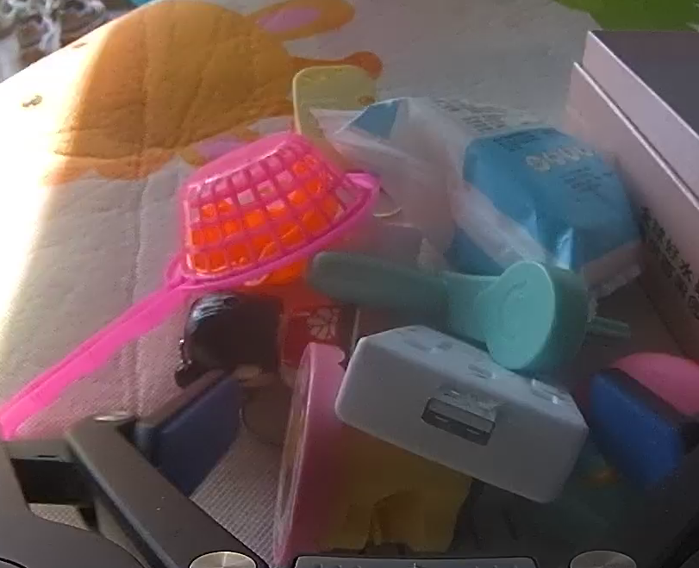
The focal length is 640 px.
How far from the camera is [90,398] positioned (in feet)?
0.651

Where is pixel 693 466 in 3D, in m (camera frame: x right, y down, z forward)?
(0.048, 0.027, 0.080)

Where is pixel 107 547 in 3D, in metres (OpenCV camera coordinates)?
(-0.028, 0.031, 0.067)

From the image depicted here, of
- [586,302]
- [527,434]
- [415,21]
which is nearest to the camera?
[527,434]

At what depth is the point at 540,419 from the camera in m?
0.116

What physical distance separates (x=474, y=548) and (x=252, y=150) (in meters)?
0.146

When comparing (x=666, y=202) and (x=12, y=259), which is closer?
(x=666, y=202)

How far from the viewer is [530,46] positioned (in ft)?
1.198

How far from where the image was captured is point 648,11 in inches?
15.08

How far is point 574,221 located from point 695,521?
130 mm

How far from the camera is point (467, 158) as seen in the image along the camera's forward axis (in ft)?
0.683

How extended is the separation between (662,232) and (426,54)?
204 mm

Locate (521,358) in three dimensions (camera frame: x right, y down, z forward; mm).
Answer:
(43, 19, 160)

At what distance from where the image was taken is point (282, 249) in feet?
0.646

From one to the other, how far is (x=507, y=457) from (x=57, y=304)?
18.1 centimetres

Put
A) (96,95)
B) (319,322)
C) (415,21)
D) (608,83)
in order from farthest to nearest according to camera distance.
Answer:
(415,21) > (96,95) > (608,83) > (319,322)

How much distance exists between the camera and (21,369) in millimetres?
207

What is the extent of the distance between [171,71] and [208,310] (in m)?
0.209

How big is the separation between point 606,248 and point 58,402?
18.3 centimetres

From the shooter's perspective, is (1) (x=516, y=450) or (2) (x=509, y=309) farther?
(2) (x=509, y=309)

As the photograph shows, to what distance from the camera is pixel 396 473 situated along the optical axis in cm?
13.2

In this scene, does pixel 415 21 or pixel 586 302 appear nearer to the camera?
pixel 586 302

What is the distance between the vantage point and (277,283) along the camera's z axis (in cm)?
19.4
